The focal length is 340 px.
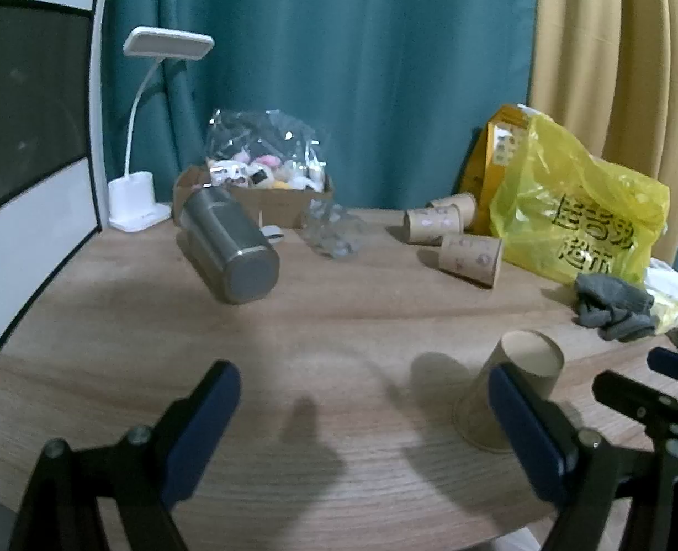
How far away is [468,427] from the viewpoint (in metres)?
0.234

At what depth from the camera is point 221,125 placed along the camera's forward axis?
0.509m

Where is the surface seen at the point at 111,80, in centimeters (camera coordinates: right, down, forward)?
(-41.9, -34.9, 43.2)

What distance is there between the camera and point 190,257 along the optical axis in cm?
43.9

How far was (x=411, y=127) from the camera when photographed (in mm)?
594

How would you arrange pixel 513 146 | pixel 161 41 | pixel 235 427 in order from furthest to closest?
1. pixel 513 146
2. pixel 161 41
3. pixel 235 427

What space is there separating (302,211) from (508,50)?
53.7cm

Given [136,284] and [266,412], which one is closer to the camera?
[266,412]

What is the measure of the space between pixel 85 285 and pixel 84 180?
0.644ft

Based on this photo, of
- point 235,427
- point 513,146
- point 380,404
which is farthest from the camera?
point 513,146

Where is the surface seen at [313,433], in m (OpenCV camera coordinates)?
(-0.020, 0.118, 0.233)

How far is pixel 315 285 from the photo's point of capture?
412mm

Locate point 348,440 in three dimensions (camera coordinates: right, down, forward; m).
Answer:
(0.005, 0.123, 0.231)

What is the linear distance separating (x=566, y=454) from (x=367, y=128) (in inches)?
25.37

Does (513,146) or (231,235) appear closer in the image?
(231,235)

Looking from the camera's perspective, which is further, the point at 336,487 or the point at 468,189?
the point at 468,189

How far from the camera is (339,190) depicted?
2.191 feet

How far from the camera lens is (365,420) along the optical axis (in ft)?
0.814

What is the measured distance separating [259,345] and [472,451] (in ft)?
0.692

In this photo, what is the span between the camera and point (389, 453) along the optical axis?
0.224 meters

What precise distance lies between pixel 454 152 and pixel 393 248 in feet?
0.856

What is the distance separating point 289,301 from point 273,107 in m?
0.368

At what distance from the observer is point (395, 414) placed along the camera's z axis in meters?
0.255
